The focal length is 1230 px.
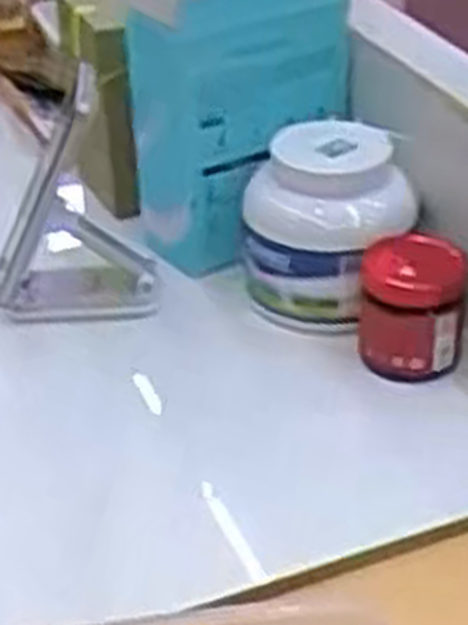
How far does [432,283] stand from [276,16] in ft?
0.70

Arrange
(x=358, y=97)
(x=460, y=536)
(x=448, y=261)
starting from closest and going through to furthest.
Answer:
(x=460, y=536), (x=448, y=261), (x=358, y=97)

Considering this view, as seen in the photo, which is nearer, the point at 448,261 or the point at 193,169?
the point at 448,261

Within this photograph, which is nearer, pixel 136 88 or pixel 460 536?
pixel 460 536

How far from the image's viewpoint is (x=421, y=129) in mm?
861

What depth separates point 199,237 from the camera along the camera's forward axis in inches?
35.96

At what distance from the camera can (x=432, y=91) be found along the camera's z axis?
816 millimetres

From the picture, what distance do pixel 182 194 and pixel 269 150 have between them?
0.08 metres

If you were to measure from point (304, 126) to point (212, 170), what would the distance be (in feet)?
0.24

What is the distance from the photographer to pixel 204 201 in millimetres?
892

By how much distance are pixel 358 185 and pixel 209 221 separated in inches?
4.86

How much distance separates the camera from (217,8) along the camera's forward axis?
0.83 meters

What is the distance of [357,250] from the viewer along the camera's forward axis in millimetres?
811

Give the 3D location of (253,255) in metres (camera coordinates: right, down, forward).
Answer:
(0.014, -0.039, 0.856)

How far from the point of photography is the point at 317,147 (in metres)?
0.85

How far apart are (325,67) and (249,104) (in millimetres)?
59

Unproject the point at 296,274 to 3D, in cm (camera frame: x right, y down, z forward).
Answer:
(4.3, -2.6, 83.0)

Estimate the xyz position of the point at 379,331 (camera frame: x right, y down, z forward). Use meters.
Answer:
(0.095, 0.012, 0.800)

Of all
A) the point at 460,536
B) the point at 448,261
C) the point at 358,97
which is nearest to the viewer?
the point at 460,536

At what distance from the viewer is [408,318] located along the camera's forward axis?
789 mm

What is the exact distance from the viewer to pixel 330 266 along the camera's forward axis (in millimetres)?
824

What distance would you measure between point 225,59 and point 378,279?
19.9cm

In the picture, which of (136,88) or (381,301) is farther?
(136,88)
